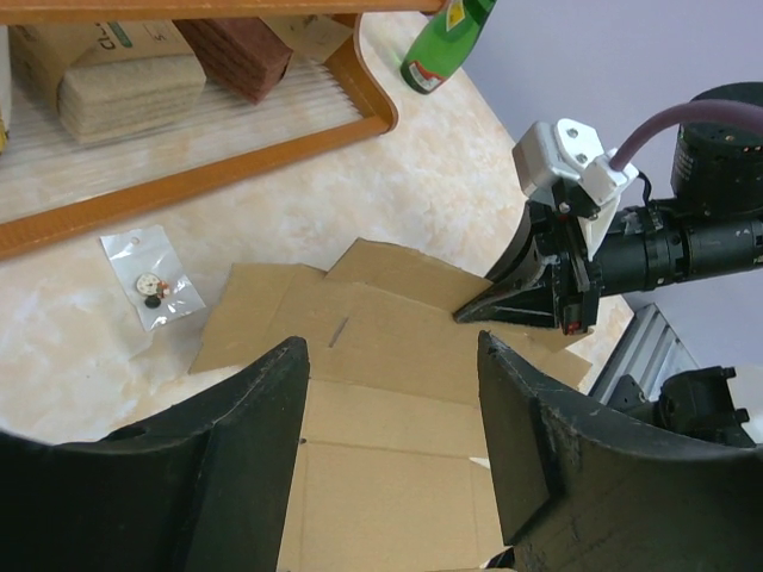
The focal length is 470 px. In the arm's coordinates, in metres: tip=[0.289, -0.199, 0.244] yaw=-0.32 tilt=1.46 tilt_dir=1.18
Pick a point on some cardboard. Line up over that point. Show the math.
Cardboard: at (390, 493)
Where the gripper would land: (212, 468)
Gap right in the image ≈ 0.147 m
Gap up in the image ≈ -0.002 m
Image right, in the arm's axes = (cos(yaw), sin(yaw)) = (cos(-0.32), sin(-0.32)) = (0.949, -0.315)
Image up, in the arm's axes = (-sin(yaw), cos(yaw)) = (0.315, 0.949)
Move = gap right × image right + gap up × image up = 0.147 × (0.949, -0.315) + (-0.002) × (0.315, 0.949) = (0.139, -0.048) m
Goal = tip + move = (0.289, -0.199) + (0.139, -0.048) = (0.428, -0.247) m
Distance to move = √(0.139² + (-0.048)²) = 0.147 m
Lined up before the move (within 0.02 m)? 0.147 ≥ 0.02, so no
